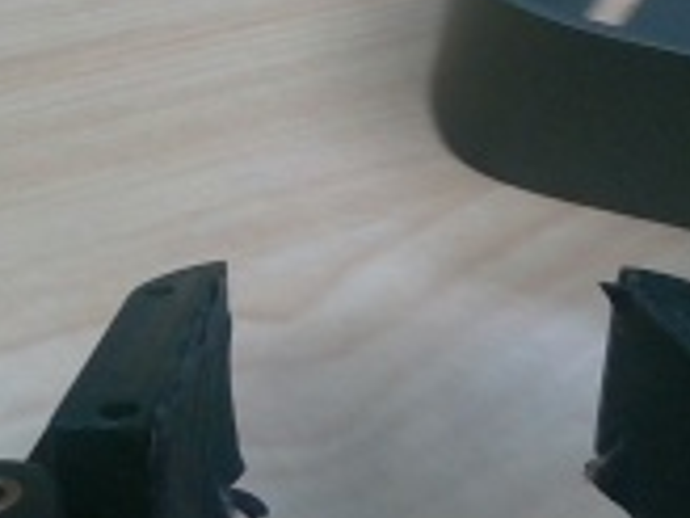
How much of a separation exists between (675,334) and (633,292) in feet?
0.04

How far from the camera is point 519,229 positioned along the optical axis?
0.599 feet

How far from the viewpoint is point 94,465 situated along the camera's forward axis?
74 mm

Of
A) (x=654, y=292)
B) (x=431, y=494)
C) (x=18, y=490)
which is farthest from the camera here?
(x=431, y=494)

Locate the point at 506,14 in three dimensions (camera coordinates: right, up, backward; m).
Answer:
(0.029, 0.043, -0.165)

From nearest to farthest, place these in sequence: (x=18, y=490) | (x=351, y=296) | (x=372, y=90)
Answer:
(x=18, y=490)
(x=351, y=296)
(x=372, y=90)

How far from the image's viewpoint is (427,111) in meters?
0.20

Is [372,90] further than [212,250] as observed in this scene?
Yes

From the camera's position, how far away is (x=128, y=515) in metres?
0.07

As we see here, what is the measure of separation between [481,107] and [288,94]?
45 mm

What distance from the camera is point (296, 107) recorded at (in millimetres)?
200

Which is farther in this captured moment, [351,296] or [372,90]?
[372,90]

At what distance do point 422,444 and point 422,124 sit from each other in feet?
0.24

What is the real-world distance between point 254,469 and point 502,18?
0.09 m

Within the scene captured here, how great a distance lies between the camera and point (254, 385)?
0.16 m

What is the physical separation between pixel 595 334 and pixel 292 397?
5.7 cm

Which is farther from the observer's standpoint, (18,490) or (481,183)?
(481,183)

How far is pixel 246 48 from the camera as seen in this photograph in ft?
0.69

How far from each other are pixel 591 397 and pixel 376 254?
0.158 ft

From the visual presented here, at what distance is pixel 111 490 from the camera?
2.92 inches

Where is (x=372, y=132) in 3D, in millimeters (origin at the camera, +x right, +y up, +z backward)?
(6, 27, -197)

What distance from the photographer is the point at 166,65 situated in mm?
206

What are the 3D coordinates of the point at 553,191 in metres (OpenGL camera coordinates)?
(0.042, 0.013, -0.187)
